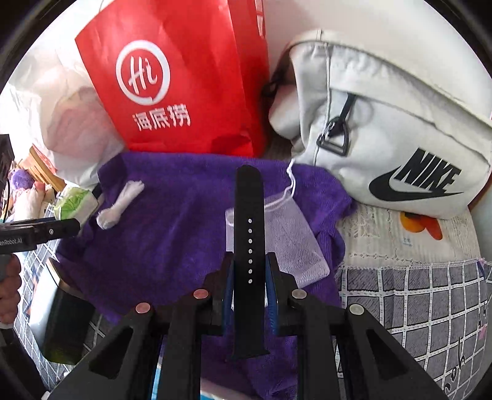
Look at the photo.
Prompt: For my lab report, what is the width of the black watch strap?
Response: approx. 18 mm

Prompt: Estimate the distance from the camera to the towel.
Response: approx. 209 mm

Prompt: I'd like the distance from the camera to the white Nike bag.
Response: approx. 120 mm

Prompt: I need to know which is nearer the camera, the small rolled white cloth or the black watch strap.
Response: the black watch strap

